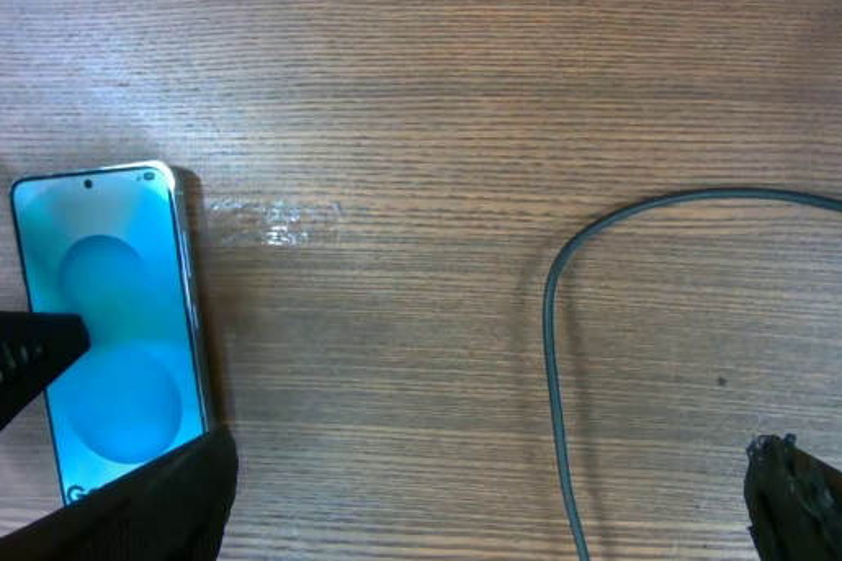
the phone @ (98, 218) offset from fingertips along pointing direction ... 12 cm
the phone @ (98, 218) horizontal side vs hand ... Left
